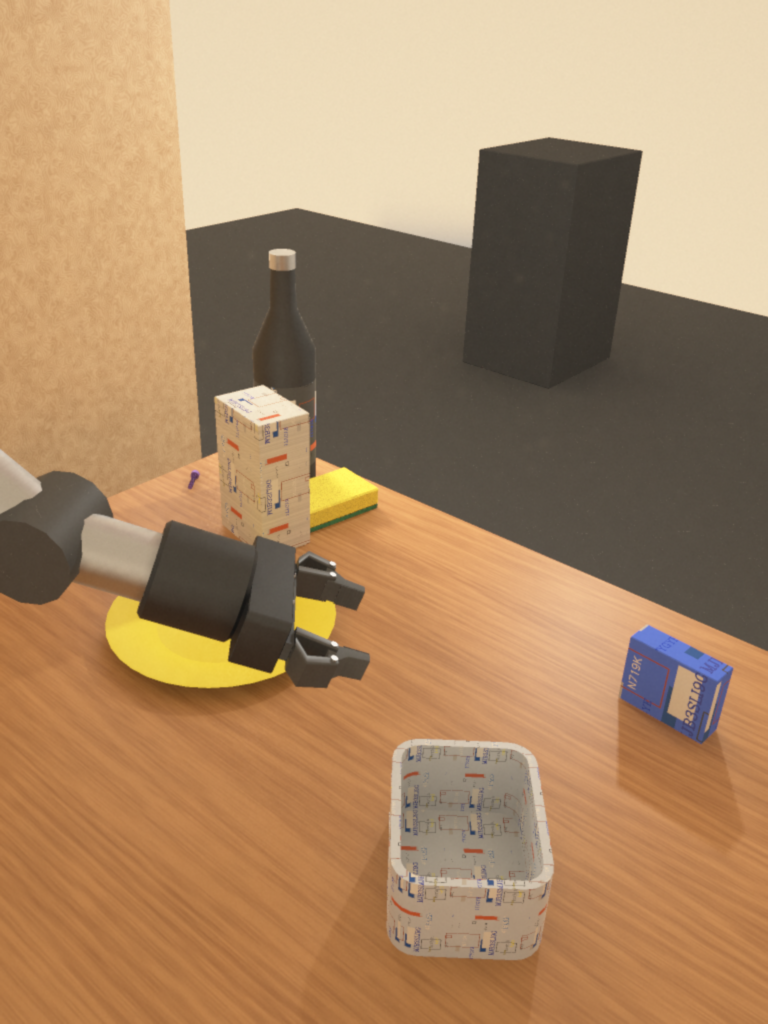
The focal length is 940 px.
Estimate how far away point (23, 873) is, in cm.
68.5
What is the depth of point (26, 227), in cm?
113.2
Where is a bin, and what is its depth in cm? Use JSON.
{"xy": [470, 837], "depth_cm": 72.4}
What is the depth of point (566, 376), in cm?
407.8
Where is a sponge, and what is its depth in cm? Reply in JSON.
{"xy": [339, 498], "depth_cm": 113.3}
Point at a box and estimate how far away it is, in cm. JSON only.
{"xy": [675, 683], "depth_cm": 82.3}
